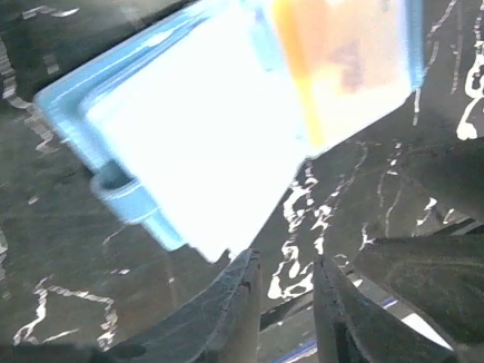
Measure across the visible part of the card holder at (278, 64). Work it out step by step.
Actual size ≈ 16.4 cm
Opposite edges: (97, 194), (419, 10)
Size in the image = sqrt((419 - 97)^2 + (194 - 10)^2) = 371 px
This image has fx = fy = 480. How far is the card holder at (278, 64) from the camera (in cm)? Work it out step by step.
Depth = focal length * actual size / size in the image = 480 * 16.4 / 371 = 21.2 cm
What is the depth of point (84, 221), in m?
0.20
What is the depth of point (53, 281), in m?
0.22
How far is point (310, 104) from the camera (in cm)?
21.5
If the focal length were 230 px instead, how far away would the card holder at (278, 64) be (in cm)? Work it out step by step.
Depth = focal length * actual size / size in the image = 230 * 16.4 / 371 = 10.2 cm
